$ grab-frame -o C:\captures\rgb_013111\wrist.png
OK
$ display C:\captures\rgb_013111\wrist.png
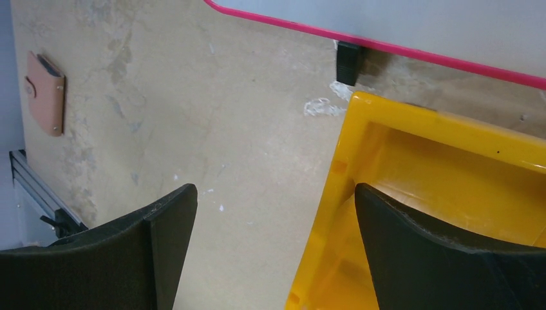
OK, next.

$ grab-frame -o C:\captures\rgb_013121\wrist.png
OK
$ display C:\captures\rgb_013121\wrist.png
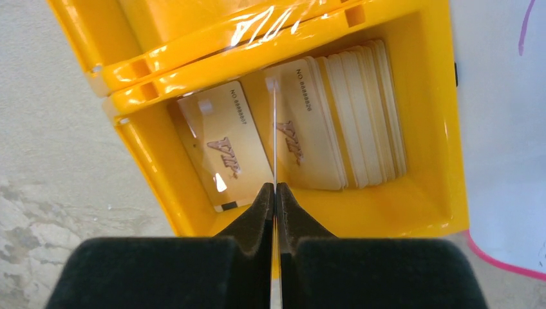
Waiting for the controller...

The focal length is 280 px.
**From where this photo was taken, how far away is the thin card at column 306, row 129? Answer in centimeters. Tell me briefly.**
About 17.4 cm from the camera.

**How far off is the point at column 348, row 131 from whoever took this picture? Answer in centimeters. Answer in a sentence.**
It's roughly 16.7 cm from the lens.

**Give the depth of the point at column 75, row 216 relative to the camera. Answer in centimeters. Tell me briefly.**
Around 23.6 cm.

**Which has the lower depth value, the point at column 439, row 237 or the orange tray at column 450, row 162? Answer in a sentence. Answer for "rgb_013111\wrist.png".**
The point at column 439, row 237 is the nearer one.

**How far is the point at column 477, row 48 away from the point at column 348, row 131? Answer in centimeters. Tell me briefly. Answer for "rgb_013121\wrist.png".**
Approximately 7.6 cm.

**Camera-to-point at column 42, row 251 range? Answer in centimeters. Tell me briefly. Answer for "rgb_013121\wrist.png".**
25.1 cm, roughly.

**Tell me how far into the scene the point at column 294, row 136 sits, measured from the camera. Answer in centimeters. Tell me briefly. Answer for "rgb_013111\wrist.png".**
About 22.7 cm.

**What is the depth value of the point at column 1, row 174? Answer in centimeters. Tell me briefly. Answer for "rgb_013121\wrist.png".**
Roughly 22.4 cm from the viewpoint.

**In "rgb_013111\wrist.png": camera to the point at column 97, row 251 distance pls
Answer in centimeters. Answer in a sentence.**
The depth is 6.7 cm.

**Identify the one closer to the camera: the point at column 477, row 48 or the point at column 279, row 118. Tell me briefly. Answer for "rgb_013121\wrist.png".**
Closer: the point at column 477, row 48

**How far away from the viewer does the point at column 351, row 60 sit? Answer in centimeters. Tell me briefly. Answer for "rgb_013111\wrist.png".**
Estimated at 15.9 cm.

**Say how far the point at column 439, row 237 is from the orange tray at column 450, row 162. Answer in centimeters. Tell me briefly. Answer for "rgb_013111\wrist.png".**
Close to 10.9 cm.

